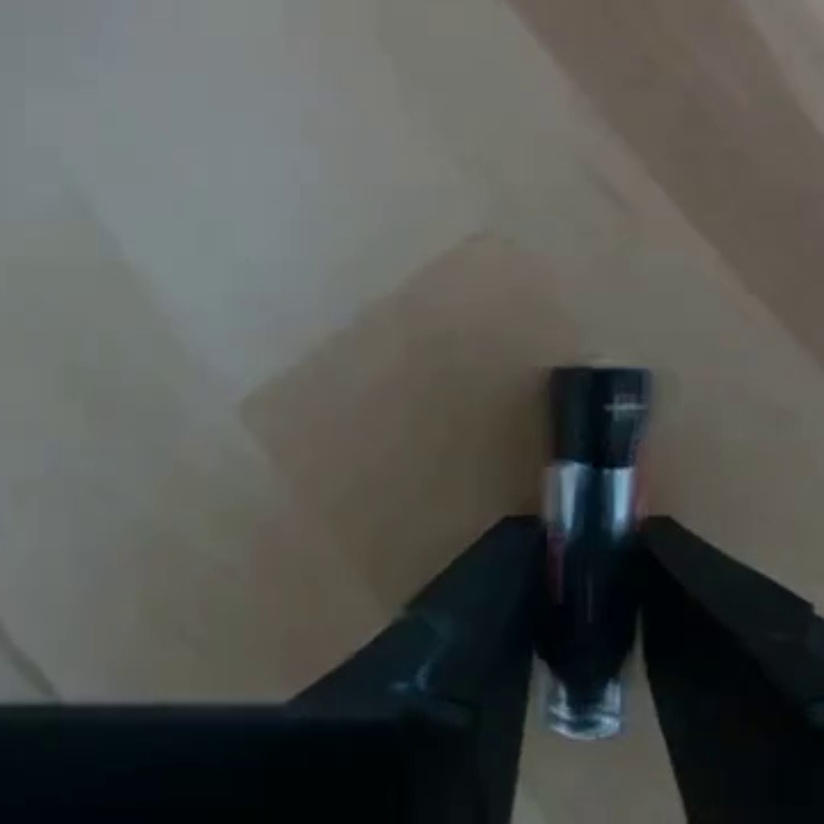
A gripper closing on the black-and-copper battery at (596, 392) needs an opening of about 1.1cm.
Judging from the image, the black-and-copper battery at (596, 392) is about 4.7cm long.
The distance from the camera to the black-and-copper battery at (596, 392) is 9.0cm.
